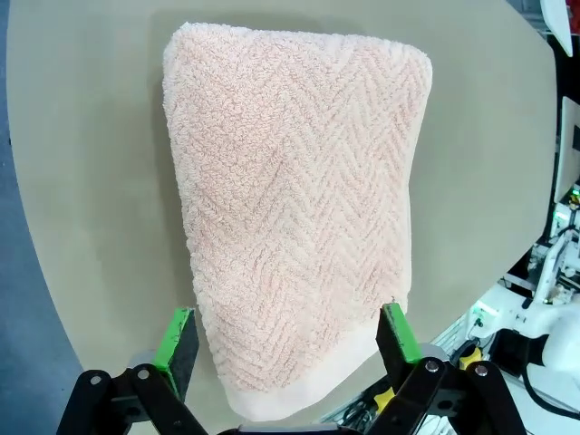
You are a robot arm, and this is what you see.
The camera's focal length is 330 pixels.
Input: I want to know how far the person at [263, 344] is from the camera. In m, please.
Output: person not visible
Input: how far behind the surface at [85, 62], depth-wise, is the surface at [557, 145] in m?
Output: 1.132
Input: Is it the table at [90, 181] or the surface at [465, 326] that's closer to the camera?
Output: table at [90, 181]
